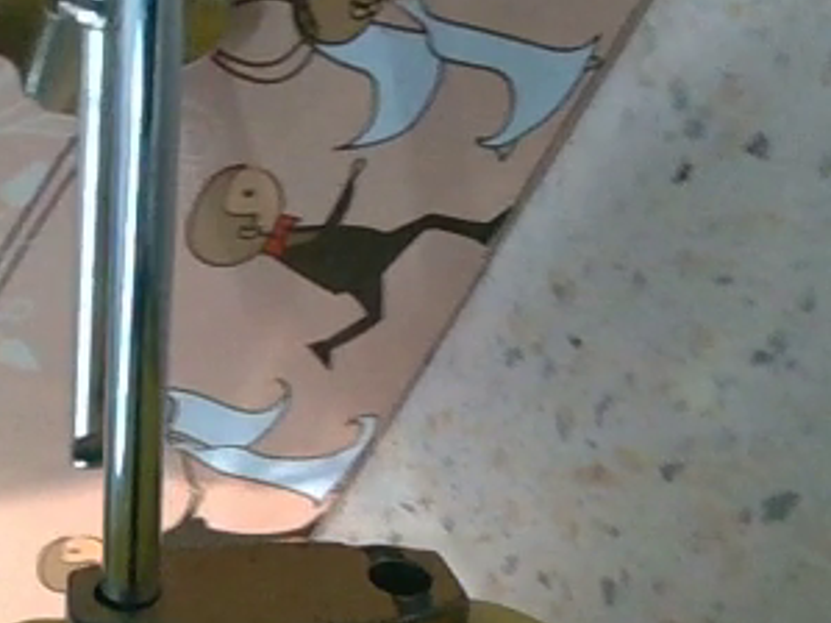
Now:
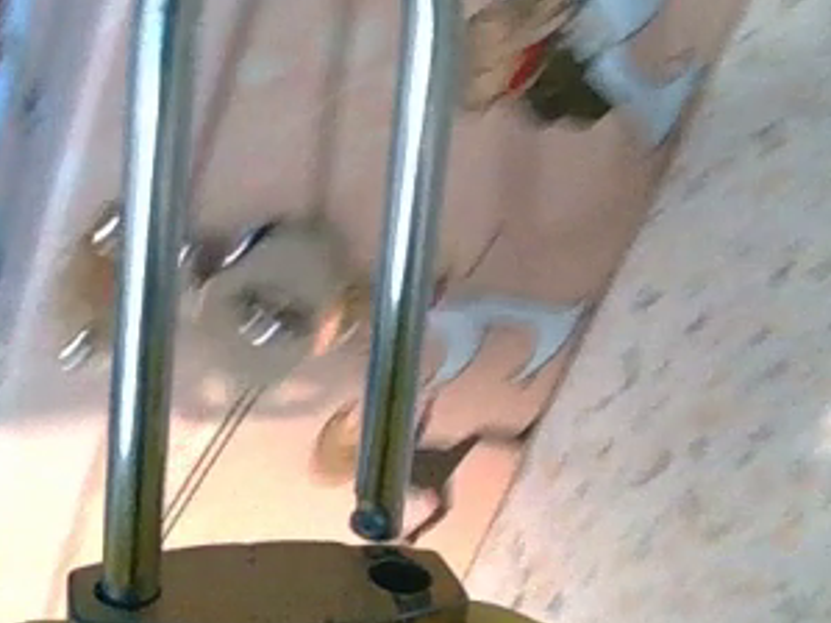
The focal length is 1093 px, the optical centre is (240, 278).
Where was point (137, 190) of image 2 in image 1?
moved
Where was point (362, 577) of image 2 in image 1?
on the gripper
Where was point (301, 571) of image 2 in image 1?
on the gripper
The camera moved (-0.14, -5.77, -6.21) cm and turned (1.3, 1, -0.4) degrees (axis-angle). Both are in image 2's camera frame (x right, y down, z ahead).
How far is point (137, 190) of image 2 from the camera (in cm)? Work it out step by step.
Same point in image 1: it moved, so can't triangulate
Depth: about 7.3 cm
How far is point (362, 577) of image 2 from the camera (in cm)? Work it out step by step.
Same point in image 1: it moves with the camera, so can't triangulate
Depth: about 8.4 cm
